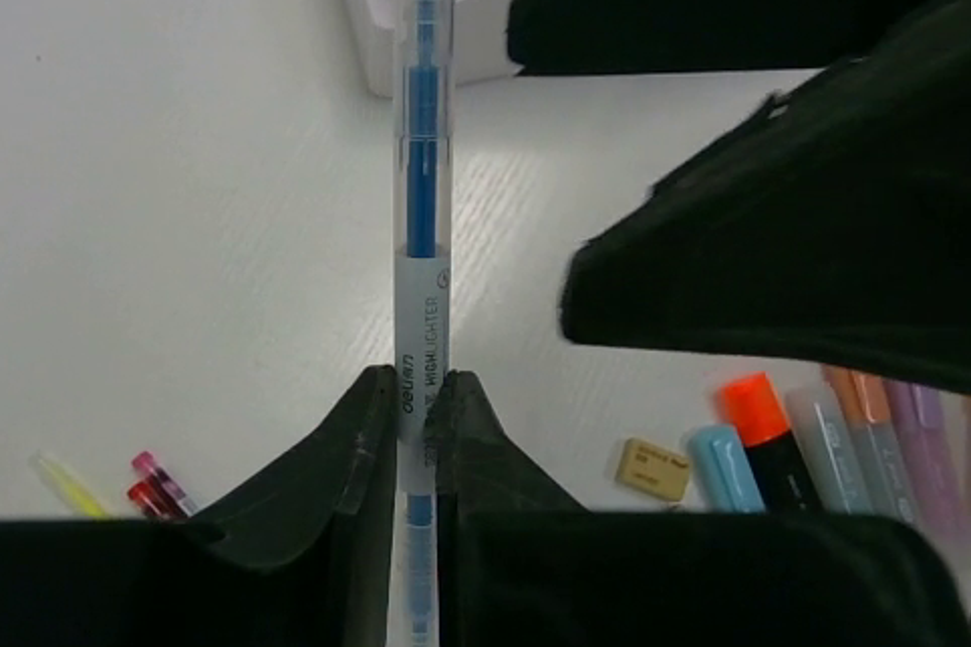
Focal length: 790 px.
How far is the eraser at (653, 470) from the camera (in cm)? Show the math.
Real size ≈ 3.4 cm
Opposite edges: (622, 458), (687, 483)
Size in pixels = √((687 − 622)² + (483 − 458)²) = 70 px
Distance = focal length × real size / size in pixels = 790 × 3.4 / 70 = 38.4 cm
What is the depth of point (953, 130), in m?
0.07
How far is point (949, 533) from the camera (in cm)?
40.1
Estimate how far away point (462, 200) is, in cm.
41.7
